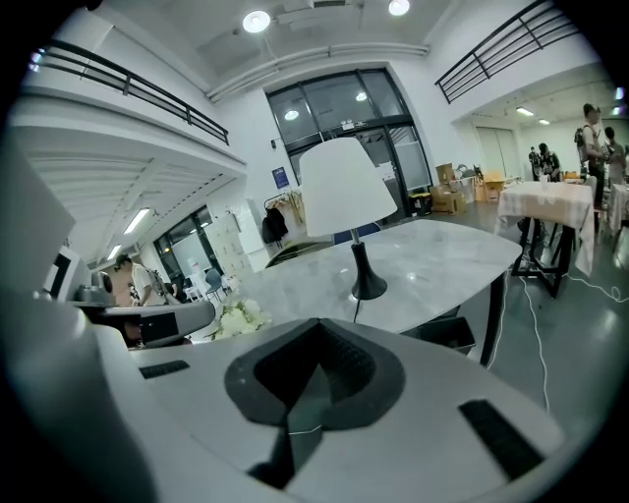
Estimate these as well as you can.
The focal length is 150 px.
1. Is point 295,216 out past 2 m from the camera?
yes
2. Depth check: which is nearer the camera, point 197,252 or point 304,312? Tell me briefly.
Point 304,312 is closest.
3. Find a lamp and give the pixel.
345,187
